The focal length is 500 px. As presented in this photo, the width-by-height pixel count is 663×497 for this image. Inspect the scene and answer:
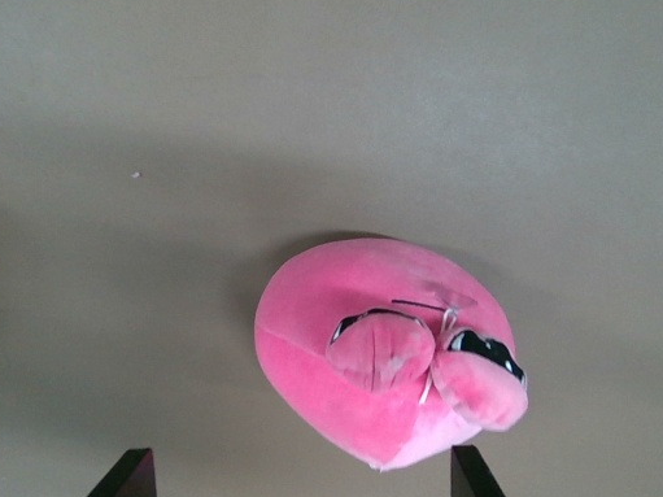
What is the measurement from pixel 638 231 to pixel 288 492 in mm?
386

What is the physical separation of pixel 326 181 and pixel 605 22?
23.4cm

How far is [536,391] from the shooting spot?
43.2 centimetres

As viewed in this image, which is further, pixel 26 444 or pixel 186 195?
pixel 26 444

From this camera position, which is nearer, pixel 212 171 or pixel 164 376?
pixel 212 171

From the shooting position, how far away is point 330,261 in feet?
1.087

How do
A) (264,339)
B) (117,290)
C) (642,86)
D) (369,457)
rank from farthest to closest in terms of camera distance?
(117,290) → (642,86) → (264,339) → (369,457)

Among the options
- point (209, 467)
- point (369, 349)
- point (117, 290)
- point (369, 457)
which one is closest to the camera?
point (369, 349)

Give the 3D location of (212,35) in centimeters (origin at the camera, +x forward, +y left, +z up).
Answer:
(38.7, 9.0, 16.1)

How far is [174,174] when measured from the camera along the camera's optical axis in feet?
1.350

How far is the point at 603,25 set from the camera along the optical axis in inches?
14.46

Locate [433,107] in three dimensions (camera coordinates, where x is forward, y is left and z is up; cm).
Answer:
(38.7, -7.8, 10.8)

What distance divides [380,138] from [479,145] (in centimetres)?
7.6

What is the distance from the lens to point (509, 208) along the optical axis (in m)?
0.399

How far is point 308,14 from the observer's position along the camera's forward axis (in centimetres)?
37.9

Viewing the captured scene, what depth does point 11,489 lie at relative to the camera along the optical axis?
48.8cm

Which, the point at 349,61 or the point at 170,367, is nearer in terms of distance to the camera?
the point at 349,61

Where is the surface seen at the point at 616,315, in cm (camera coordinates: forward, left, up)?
(41.3, -23.9, -5.6)

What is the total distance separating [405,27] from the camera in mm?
377

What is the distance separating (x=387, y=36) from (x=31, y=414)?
18.17 inches

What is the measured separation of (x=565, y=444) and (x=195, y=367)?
1.119ft

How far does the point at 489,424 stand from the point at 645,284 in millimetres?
245

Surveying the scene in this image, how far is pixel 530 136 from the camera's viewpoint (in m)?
0.387
